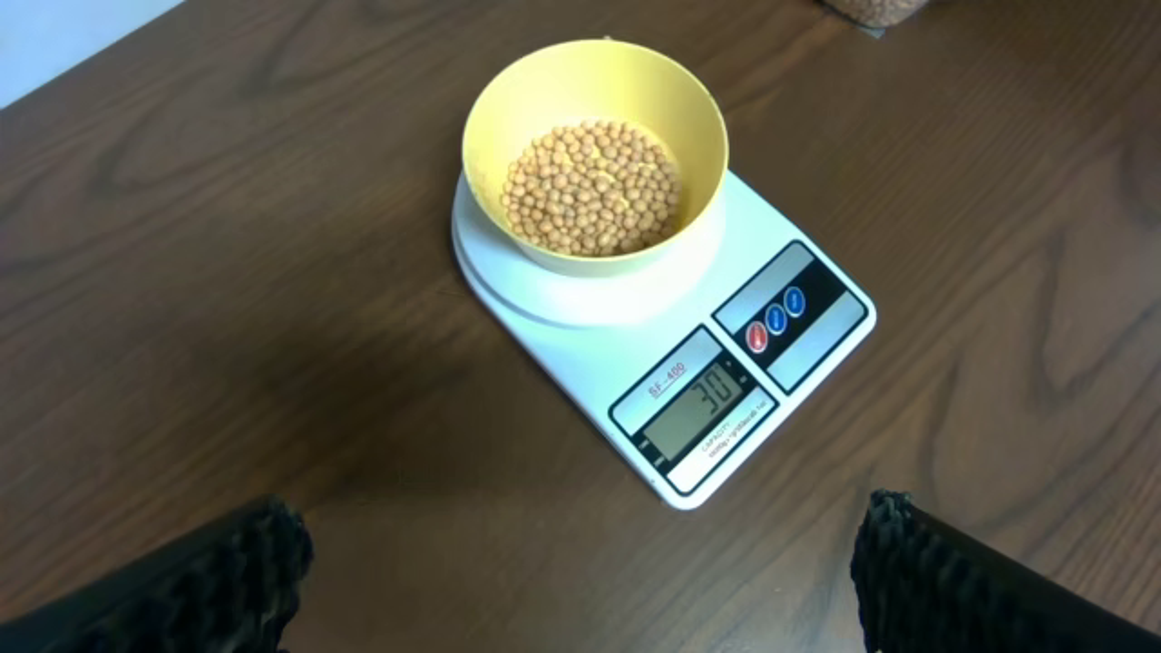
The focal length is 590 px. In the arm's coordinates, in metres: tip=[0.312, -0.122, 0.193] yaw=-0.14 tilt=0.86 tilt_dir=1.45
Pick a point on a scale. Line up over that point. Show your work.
Scale: pixel (692, 345)
Going straight down, the gripper lands at: (588, 564)
Error right in the image ~ 0.051 m
Error up in the image ~ 0.101 m
Image right, in the arm's axes = (cos(yaw), sin(yaw)) = (cos(-0.14), sin(-0.14)) = (0.990, -0.140)
Image up, in the arm's axes = (-sin(yaw), cos(yaw)) = (0.140, 0.990)
Move = error right * image right + error up * image up = 0.051 * (0.990, -0.140) + 0.101 * (0.140, 0.990) = (0.065, 0.093) m
New position = tip + move = (0.312, -0.122) + (0.065, 0.093) = (0.377, -0.029) m
Distance to move = sqrt(0.065**2 + 0.093**2) = 0.113 m
Lined up already (within 0.02 m)? 0.113 >= 0.02, so no
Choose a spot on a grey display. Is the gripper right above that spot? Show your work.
Grey display: pixel (712, 392)
Going straight down, the gripper lands at: (588, 564)
Error right in the image ~ 0.060 m
Error up in the image ~ 0.078 m
Image right, in the arm's axes = (cos(yaw), sin(yaw)) = (cos(-0.14), sin(-0.14)) = (0.990, -0.140)
Image up, in the arm's axes = (-sin(yaw), cos(yaw)) = (0.140, 0.990)
Move = error right * image right + error up * image up = 0.060 * (0.990, -0.140) + 0.078 * (0.140, 0.990) = (0.070, 0.069) m
New position = tip + move = (0.312, -0.122) + (0.070, 0.069) = (0.382, -0.053) m
Distance to move = sqrt(0.070**2 + 0.069**2) = 0.098 m
Lined up (within 0.02 m)? 0.098 >= 0.02, so no
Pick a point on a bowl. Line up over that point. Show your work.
Bowl: pixel (583, 80)
Going straight down, the gripper lands at: (588, 564)
Error right in the image ~ -0.004 m
Error up in the image ~ 0.224 m
Image right, in the arm's axes = (cos(yaw), sin(yaw)) = (cos(-0.14), sin(-0.14)) = (0.990, -0.140)
Image up, in the arm's axes = (-sin(yaw), cos(yaw)) = (0.140, 0.990)
Move = error right * image right + error up * image up = -0.004 * (0.990, -0.140) + 0.224 * (0.140, 0.990) = (0.027, 0.222) m
New position = tip + move = (0.312, -0.122) + (0.027, 0.222) = (0.339, 0.100) m
Distance to move = sqrt(0.027**2 + 0.222**2) = 0.224 m
Lined up already (within 0.02 m)? 0.224 >= 0.02, so no
